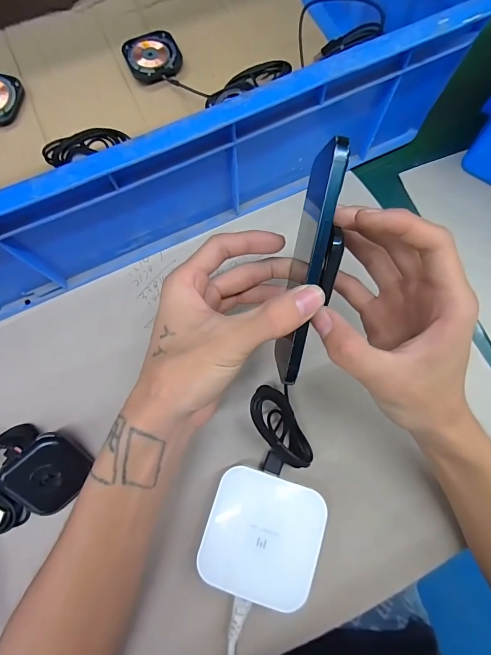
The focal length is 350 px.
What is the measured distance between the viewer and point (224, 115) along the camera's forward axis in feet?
0.76

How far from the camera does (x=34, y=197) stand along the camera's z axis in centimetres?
22.1

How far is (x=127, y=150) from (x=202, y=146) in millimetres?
57

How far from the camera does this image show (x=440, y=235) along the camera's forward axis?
18.5cm

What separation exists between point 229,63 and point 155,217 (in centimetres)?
22.6

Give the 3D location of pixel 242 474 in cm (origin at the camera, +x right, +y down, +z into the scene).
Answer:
(-0.3, 12.0, 28.5)

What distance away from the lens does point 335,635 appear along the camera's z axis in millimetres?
372

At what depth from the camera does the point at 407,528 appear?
0.962 feet

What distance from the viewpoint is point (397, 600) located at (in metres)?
0.40

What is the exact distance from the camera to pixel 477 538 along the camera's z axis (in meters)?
0.26

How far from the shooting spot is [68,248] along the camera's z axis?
12.10 inches

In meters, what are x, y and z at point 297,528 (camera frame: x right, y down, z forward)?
(0.041, 0.157, 0.273)

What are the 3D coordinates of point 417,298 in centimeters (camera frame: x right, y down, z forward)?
(10.6, -1.8, 21.5)

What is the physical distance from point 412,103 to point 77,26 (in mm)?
397

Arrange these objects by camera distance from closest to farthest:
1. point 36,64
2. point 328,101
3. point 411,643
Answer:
1. point 328,101
2. point 411,643
3. point 36,64

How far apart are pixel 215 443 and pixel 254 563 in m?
0.10

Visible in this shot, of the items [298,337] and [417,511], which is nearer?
[298,337]

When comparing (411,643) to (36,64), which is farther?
(36,64)

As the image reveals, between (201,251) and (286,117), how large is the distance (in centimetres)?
12.6

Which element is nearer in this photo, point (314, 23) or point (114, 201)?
point (114, 201)

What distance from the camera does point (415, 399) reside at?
0.20 m

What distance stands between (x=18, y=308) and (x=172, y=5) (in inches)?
15.86

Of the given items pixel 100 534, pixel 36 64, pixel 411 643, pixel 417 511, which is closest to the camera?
pixel 100 534
